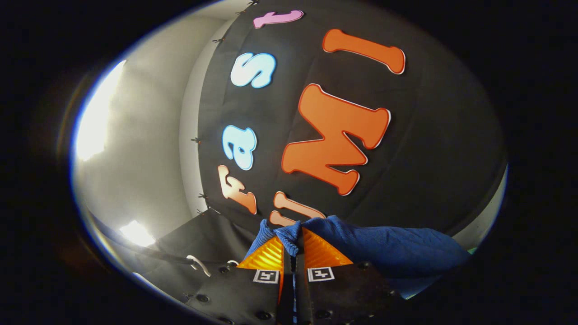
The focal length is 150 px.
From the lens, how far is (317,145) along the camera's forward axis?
0.490m

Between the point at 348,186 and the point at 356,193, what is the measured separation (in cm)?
5.1

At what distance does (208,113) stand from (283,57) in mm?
599

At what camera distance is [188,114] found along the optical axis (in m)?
0.910

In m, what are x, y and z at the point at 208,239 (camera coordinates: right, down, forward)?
(-0.562, 0.574, 0.765)

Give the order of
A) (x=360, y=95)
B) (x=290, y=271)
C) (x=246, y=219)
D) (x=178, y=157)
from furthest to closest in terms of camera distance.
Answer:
(x=178, y=157) > (x=246, y=219) > (x=360, y=95) > (x=290, y=271)

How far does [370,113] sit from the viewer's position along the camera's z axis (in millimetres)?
367

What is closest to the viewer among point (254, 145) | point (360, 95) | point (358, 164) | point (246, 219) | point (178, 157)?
point (360, 95)

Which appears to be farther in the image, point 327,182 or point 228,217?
point 228,217

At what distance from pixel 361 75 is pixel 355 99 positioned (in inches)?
4.05

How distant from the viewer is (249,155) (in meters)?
0.675

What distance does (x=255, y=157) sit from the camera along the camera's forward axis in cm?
65.8

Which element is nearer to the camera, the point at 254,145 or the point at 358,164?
the point at 358,164

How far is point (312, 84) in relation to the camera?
0.420 meters

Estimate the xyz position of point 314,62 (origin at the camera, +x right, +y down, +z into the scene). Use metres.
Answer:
(0.088, -0.414, 0.385)

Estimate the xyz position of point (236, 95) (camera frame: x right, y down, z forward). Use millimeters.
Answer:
(-263, -391, 603)

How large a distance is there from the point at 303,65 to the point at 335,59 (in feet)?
0.406

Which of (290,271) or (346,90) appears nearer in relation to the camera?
(290,271)

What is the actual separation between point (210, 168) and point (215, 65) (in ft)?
2.614

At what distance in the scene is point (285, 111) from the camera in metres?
0.510

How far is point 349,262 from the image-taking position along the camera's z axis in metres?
0.069

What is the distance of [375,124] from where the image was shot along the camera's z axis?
0.375 m

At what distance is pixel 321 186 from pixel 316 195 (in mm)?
55
